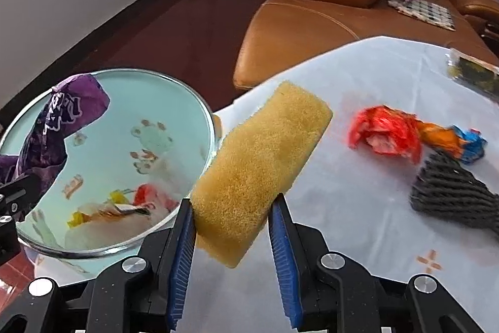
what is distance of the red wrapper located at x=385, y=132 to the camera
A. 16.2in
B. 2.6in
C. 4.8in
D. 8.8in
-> D
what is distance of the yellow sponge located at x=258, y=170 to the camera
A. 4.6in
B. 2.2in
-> A
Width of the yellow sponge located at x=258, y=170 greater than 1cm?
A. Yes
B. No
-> A
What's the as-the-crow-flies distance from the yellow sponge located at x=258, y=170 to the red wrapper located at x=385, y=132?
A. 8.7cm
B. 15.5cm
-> B
